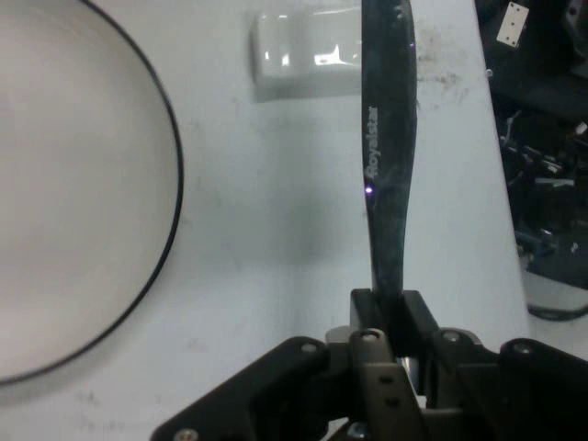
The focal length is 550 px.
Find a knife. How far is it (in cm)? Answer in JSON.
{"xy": [386, 175], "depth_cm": 16.4}
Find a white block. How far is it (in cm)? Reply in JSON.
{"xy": [302, 55], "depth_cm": 25.7}
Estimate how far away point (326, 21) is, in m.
0.259
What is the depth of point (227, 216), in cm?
26.4
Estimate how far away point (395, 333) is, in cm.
17.0
